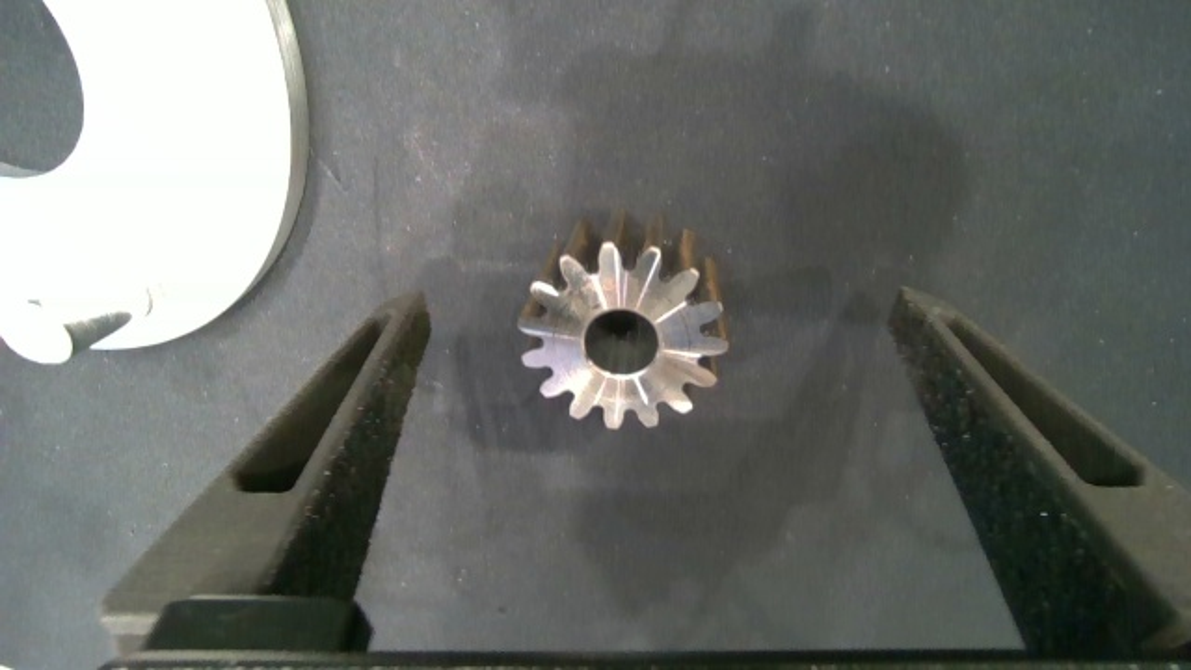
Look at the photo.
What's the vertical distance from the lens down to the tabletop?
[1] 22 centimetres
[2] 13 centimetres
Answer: 2
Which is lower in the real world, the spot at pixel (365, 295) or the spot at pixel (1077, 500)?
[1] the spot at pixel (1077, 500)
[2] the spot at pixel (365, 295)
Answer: 2
